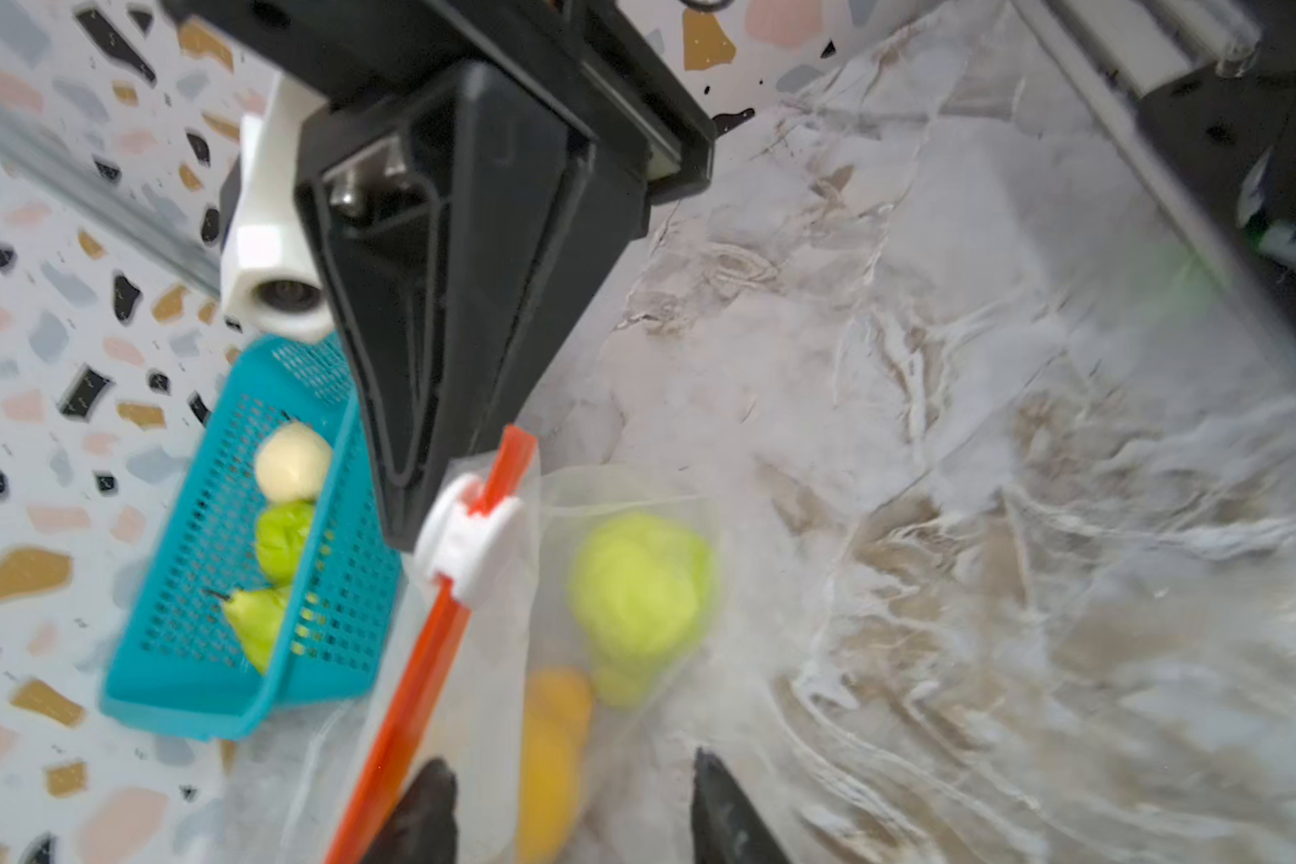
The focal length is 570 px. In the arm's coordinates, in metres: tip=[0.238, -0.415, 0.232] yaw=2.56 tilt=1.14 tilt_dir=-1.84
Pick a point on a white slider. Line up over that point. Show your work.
White slider: pixel (470, 541)
Where the gripper would land: (851, 827)
Error right in the picture ≈ -0.008 m
Error up in the picture ≈ 0.036 m
Picture right, in the arm's axes = (cos(yaw), sin(yaw)) = (cos(2.56), sin(2.56)) = (-0.836, 0.549)
Picture up, in the arm's axes = (-sin(yaw), cos(yaw)) = (-0.549, -0.836)
Move = error right × picture right + error up × picture up = -0.008 × (-0.836, 0.549) + 0.036 × (-0.549, -0.836) = (-0.013, -0.034) m
New position = tip + move = (0.238, -0.415) + (-0.013, -0.034) = (0.225, -0.449) m
Length of the move = √((-0.013)² + (-0.034)²) = 0.036 m
Lined up already (within 0.02 m)? 0.036 ≥ 0.02, so no
